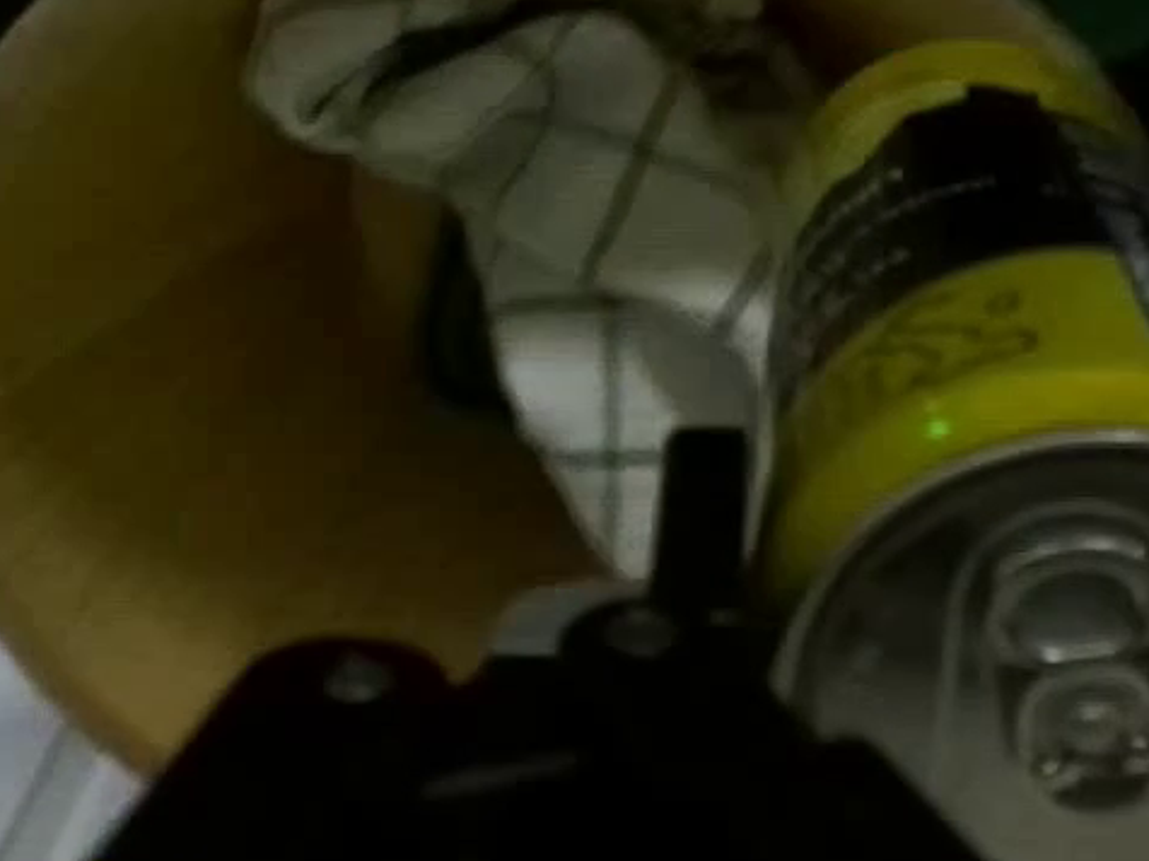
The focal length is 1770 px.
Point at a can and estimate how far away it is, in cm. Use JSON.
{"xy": [1080, 539], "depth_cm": 14.1}
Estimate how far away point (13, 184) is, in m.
0.392
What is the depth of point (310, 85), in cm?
38.5
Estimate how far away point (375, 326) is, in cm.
55.8
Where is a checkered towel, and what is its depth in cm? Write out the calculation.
Pixel: (532, 63)
Edges: (477, 265), (775, 36)
Span in the image = sqrt((775 - 477)^2 + (265 - 36)^2) = 376 px
Real span: about 9.1 cm
Distance from the camera = focal length * real span / span in the image = 1770 * 9.1 / 376 = 42.8 cm
